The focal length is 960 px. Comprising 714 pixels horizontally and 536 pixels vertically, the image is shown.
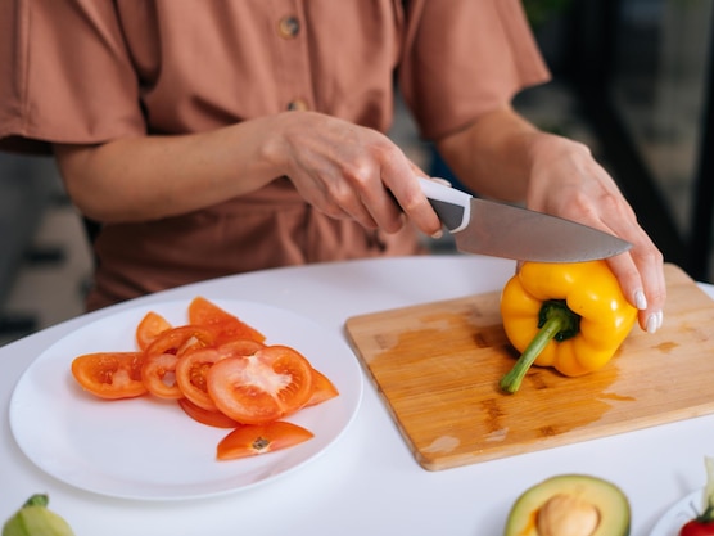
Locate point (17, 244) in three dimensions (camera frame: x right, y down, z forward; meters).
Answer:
(-0.95, -0.06, 2.71)

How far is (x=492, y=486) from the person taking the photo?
2.83 ft

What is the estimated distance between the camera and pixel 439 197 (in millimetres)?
1028

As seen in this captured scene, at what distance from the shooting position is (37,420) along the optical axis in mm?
927

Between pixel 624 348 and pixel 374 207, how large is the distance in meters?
0.31

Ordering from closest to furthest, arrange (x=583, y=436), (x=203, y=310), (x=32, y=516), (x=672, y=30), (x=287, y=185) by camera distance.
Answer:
(x=32, y=516), (x=583, y=436), (x=203, y=310), (x=287, y=185), (x=672, y=30)

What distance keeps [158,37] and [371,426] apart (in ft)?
2.06

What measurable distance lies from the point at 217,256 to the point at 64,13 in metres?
0.39

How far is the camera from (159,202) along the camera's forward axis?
4.15ft

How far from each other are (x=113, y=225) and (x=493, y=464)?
0.77 metres

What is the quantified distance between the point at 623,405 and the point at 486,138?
563mm

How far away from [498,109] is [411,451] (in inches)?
27.2

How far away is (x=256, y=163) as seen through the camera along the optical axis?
116 centimetres

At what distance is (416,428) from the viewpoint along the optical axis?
0.92 metres

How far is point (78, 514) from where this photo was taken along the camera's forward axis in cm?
84

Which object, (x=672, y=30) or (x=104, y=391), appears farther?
(x=672, y=30)

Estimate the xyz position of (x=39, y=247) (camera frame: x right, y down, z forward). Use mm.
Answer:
(-979, -63, 2973)

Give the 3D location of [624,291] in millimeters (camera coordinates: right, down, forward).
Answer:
(273, 24, 982)

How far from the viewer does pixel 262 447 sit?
2.91 ft

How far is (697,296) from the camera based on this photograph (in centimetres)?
113

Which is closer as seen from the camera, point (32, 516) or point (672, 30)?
point (32, 516)

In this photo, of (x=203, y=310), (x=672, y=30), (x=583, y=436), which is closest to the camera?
(x=583, y=436)

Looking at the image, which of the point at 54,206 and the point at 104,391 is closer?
the point at 104,391
